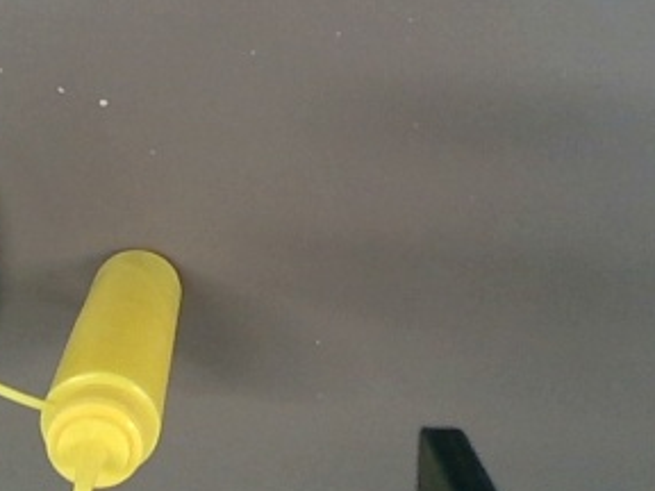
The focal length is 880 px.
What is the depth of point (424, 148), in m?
0.46
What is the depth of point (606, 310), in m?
0.48
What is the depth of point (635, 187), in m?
0.46
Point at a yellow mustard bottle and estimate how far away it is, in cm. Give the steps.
Position in the image: (101, 417)
Endpoints: (61, 357), (165, 399)
Size in the image = √((165 − 61)² + (399 − 357)²) = 112 px
Real size ≈ 4.7 cm
Distance from the camera = focal length × real size / size in the image = 880 × 4.7 / 112 = 36.9 cm
